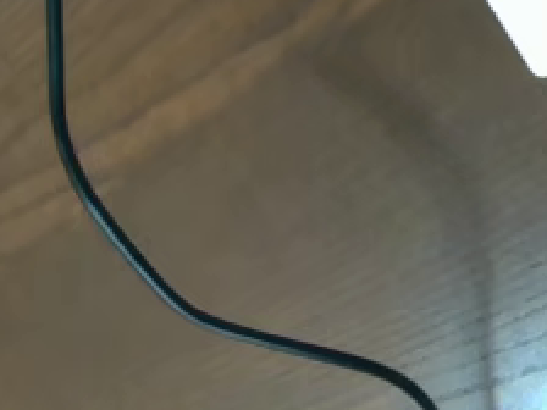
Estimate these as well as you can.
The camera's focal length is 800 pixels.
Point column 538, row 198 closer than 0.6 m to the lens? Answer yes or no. Yes
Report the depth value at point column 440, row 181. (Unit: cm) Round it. 33 cm
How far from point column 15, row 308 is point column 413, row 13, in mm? 281 mm
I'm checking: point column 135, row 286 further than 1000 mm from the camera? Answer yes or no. No
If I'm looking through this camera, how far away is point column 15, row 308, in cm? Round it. 46 cm
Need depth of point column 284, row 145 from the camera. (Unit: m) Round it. 0.36 m
